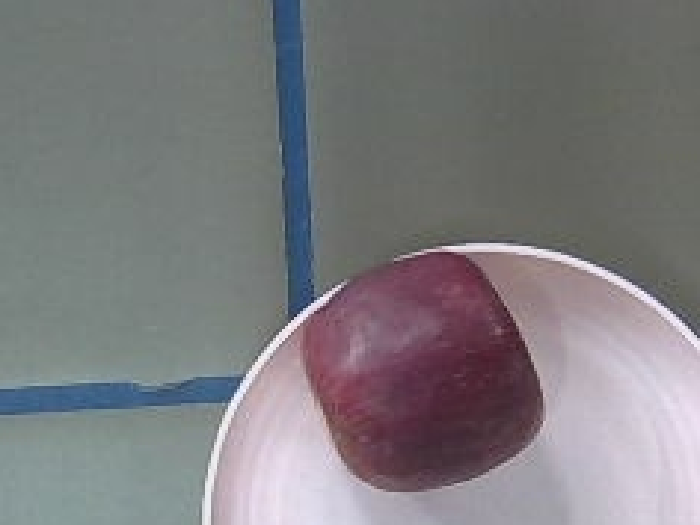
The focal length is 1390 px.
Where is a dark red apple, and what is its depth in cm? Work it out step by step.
Position in the image: (416, 357)
Endpoints: (379, 269), (465, 478)
Size in pixels = sqrt((465 - 379)^2 + (478 - 269)^2) = 226 px
True size ≈ 7.2 cm
Distance = focal length * true size / size in pixels = 1390 * 7.2 / 226 = 44.3 cm
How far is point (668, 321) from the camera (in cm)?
47.9
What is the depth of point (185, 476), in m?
0.512
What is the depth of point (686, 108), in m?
0.497
